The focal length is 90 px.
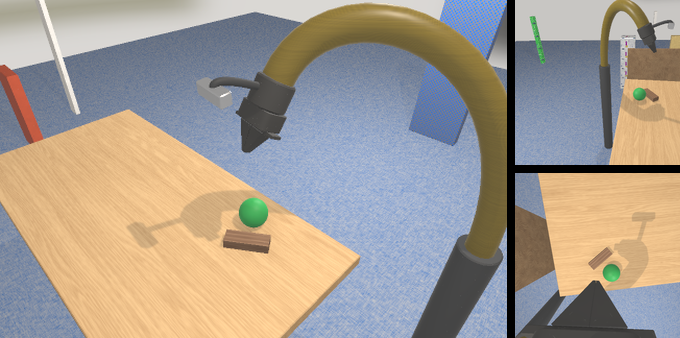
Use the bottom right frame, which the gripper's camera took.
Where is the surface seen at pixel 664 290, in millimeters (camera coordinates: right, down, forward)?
(1077, 560, 1326)

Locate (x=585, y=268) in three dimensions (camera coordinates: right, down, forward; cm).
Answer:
(-5.0, 5.7, 38.5)

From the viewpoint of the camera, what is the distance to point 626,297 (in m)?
1.354

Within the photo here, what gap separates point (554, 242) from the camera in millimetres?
373

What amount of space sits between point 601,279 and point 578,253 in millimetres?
153

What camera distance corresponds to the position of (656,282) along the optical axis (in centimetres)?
38.5

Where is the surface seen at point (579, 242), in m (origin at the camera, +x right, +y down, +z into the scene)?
(-0.075, -0.053, 0.371)

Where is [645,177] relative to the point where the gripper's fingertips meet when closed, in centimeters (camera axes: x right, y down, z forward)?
(18.9, -34.6, 21.1)

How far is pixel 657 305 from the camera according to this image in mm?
1361

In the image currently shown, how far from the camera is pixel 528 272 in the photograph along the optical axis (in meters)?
0.647

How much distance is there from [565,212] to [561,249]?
0.148 metres

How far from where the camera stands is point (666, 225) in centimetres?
35.2

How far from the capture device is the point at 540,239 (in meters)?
0.812

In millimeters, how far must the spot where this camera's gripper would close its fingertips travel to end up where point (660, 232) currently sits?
385

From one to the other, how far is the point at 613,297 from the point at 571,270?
119.7 cm

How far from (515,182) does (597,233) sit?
156.6 cm

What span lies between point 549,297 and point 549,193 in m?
1.460

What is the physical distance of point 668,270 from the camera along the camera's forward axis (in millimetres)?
376

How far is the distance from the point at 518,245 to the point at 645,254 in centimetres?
74.6

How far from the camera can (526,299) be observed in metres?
1.393
